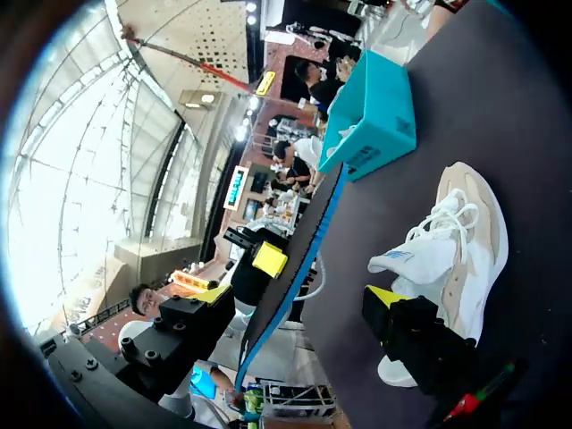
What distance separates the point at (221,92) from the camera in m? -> 4.95 m
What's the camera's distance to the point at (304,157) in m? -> 2.28 m
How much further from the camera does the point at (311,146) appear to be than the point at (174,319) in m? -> 2.12 m
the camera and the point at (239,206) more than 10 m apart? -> No
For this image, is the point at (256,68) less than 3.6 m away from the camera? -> No
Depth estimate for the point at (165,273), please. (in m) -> 5.05 m
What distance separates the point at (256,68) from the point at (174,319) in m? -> 7.00 m
